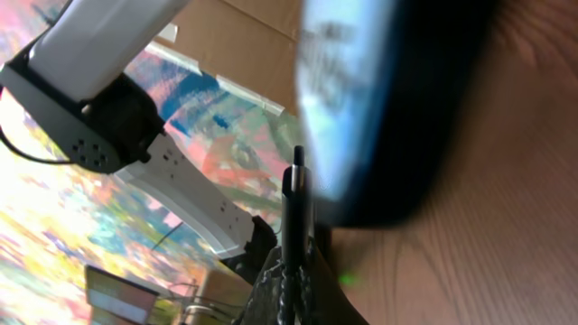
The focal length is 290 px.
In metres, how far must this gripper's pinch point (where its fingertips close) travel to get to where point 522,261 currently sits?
0.233

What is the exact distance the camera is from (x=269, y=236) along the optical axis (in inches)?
18.32

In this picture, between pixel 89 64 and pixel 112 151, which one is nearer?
pixel 89 64

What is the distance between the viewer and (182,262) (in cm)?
145.6

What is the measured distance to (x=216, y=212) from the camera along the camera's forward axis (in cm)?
39.8

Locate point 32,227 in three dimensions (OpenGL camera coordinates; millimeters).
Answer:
(-1196, -311, -1370)

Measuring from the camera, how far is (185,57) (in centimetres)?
85.5

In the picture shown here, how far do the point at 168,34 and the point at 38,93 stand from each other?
0.654m

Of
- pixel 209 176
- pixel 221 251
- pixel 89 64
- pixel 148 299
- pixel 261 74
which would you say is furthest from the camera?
pixel 148 299

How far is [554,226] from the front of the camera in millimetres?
219

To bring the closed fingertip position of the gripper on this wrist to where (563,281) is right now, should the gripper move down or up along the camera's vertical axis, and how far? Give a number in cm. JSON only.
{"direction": "down", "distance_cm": 4.8}

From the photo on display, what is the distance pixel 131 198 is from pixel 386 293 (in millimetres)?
1151

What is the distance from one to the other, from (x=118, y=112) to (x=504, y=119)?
0.391 m

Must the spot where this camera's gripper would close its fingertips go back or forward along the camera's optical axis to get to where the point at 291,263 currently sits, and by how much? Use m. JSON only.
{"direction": "back", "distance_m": 0.017}

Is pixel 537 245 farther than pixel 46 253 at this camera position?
No

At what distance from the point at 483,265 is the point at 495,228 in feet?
0.113

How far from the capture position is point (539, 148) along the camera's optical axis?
0.826 ft

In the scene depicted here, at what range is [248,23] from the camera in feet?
2.586

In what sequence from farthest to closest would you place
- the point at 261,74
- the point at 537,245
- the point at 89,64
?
the point at 261,74 > the point at 89,64 > the point at 537,245

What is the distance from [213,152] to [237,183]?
0.170 metres

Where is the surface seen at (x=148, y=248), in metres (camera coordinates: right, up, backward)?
(-0.666, -0.424, -1.412)

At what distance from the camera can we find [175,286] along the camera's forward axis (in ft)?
5.142

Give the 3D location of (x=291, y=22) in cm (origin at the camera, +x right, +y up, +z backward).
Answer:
(1.3, 37.0, -77.8)

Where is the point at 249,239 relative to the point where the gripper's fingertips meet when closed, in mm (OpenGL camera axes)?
(-54, -82, -342)

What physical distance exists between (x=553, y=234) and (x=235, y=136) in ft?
2.958

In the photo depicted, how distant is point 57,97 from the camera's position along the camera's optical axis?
0.846 feet

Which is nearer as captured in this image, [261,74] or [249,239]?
[249,239]
